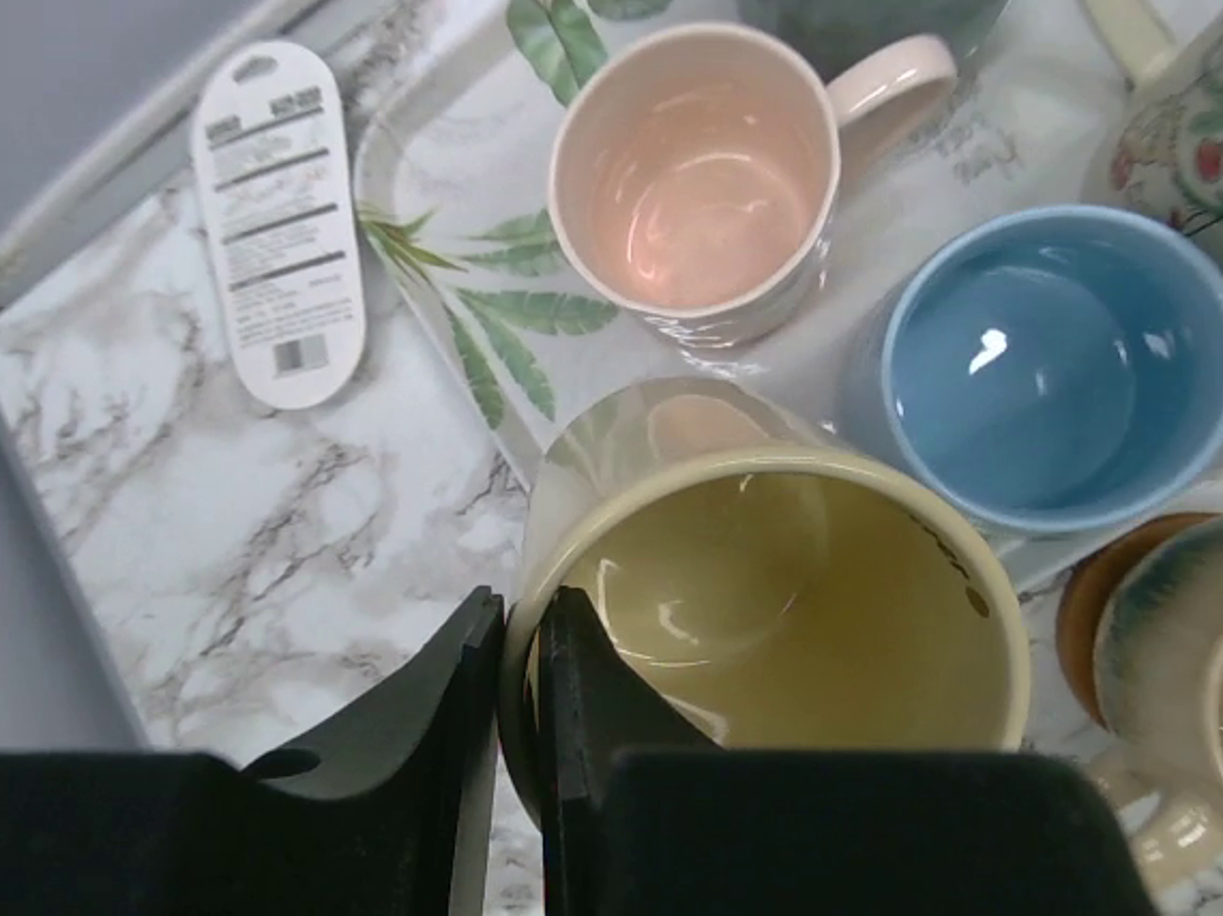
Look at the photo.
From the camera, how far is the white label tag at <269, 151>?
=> Approximately 37.7 centimeters.
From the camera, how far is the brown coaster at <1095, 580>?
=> Approximately 29.7 centimeters.
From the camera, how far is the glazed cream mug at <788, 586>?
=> Approximately 19.0 centimeters.
